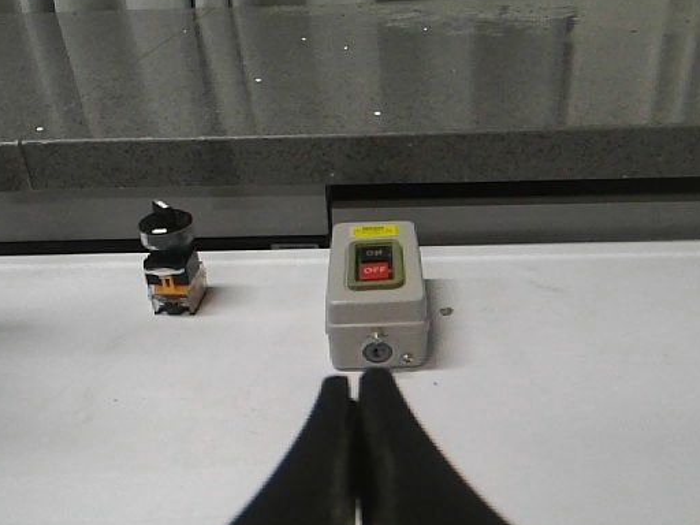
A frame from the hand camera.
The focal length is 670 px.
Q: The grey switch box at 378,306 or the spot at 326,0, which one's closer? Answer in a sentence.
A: The nearer to the camera, of the spot at 326,0 and the grey switch box at 378,306, is the grey switch box at 378,306.
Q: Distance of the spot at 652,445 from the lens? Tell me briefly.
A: The spot at 652,445 is at a depth of 34.2 centimetres.
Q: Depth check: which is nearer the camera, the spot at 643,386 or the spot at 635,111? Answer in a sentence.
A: Checking the spot at 643,386 against the spot at 635,111, the one with less depth is the spot at 643,386.
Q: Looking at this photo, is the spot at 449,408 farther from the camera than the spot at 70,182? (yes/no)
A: No.
